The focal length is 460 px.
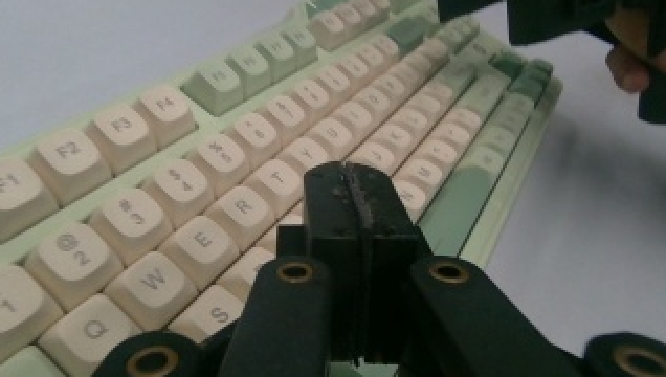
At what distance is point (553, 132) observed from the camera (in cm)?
32.1

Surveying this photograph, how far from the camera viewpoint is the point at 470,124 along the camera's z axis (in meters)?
0.225

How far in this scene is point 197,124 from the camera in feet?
0.540

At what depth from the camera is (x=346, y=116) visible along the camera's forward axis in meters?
0.193

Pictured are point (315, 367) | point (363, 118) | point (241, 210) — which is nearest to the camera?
point (315, 367)

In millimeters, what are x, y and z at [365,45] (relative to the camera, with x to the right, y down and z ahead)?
(16, -73, 236)

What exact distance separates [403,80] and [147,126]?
13.3cm

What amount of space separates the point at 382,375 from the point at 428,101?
0.144m

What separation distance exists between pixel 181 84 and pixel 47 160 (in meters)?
0.062

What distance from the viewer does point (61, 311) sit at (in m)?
0.104

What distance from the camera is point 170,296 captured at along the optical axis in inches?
4.50

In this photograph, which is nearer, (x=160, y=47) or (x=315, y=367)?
(x=315, y=367)

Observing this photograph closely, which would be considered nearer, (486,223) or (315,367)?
(315,367)

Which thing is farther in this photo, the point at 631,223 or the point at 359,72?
the point at 631,223

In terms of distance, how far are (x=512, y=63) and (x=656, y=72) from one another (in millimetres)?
79

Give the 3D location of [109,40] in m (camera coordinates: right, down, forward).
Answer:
(-0.117, -0.077, 0.229)

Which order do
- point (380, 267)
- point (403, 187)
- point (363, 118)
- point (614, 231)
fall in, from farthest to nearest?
point (614, 231) → point (363, 118) → point (403, 187) → point (380, 267)

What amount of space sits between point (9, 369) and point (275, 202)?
0.277 feet

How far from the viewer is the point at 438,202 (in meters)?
0.182

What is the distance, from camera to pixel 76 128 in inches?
5.13

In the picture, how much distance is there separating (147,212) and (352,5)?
182 millimetres

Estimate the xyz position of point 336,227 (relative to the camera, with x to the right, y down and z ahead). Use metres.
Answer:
(0.000, 0.007, 0.084)

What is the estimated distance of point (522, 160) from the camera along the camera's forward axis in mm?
232
